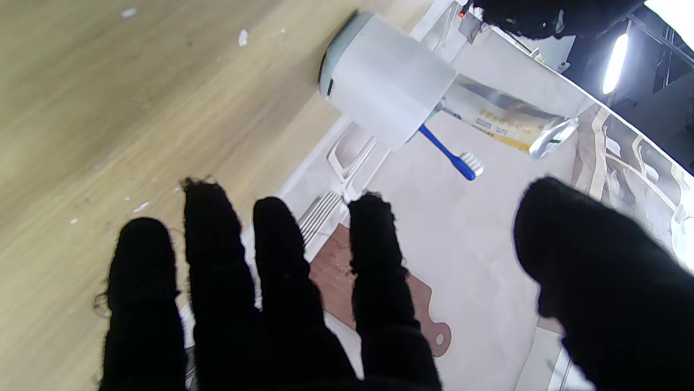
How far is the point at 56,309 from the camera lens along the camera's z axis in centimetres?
16.6

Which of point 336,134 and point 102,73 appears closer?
point 102,73

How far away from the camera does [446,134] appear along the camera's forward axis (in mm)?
864

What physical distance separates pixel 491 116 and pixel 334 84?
0.504ft

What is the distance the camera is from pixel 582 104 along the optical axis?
106.9 centimetres

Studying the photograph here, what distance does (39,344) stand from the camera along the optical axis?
0.569 ft

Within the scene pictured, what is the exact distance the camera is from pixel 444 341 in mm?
667

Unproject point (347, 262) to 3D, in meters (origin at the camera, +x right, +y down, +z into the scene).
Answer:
(0.000, 0.141, 0.657)

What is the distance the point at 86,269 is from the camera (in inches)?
6.59

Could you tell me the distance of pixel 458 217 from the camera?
78.7cm

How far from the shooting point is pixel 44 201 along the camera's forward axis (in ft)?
0.36

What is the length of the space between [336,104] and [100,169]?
26.2 cm

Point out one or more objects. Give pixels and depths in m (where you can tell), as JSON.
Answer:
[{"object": "toothbrush", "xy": [450, 153]}, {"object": "cup", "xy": [390, 81], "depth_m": 0.301}, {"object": "tube", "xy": [513, 118], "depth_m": 0.291}]

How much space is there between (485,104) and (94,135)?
0.30 m

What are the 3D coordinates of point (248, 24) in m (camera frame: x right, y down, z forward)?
(-0.049, -0.085, 0.155)

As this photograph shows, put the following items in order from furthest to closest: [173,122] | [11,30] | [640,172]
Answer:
[640,172] > [173,122] > [11,30]

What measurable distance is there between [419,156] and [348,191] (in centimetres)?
24.2

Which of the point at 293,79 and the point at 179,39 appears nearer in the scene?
the point at 179,39
